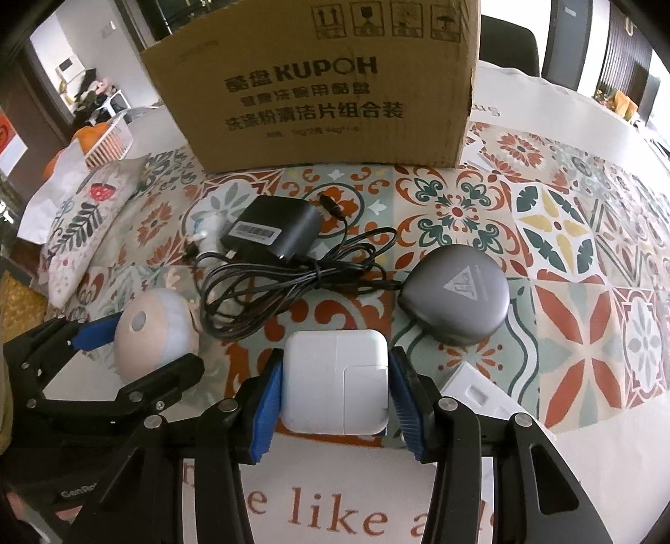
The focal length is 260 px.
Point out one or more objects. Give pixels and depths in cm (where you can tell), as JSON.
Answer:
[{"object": "grey rounded case", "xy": [456, 294], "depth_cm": 11.5}, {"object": "tangled cable", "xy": [289, 287]}, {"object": "night light", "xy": [154, 335], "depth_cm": 11.7}, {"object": "white square charger", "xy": [336, 381], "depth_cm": 9.6}, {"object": "black power adapter", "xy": [280, 228], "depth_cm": 14.5}, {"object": "patterned tablecloth", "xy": [568, 249]}]

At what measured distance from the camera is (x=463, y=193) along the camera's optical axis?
17.8 centimetres

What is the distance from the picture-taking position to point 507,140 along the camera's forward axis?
8.13 inches

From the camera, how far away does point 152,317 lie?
0.401 ft

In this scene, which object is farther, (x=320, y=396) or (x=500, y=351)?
(x=500, y=351)

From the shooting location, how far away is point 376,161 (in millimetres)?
199

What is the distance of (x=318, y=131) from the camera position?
177mm

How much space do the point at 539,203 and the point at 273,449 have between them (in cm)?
25.8

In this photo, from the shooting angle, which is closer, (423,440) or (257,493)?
(423,440)

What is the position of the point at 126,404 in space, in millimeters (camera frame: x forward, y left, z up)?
(75, 89, -54)

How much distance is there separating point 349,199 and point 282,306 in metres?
0.098

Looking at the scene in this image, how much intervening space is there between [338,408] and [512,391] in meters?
0.100

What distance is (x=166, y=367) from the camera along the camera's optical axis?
10.7cm

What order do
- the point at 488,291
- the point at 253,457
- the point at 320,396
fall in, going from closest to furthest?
the point at 253,457 < the point at 320,396 < the point at 488,291

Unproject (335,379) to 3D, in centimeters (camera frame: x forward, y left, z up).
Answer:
(9.6, 0.0, -4.1)

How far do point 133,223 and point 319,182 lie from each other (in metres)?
0.221

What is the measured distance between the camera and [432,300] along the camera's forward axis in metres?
0.117

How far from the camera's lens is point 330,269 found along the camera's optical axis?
0.461ft
